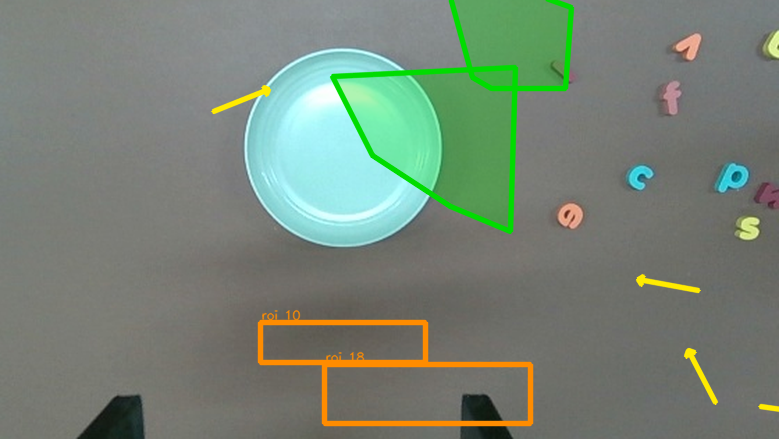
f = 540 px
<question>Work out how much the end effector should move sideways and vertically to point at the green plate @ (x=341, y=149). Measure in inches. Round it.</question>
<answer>right 1 and up 3</answer>
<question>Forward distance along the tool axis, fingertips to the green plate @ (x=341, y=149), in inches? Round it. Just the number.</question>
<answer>16</answer>
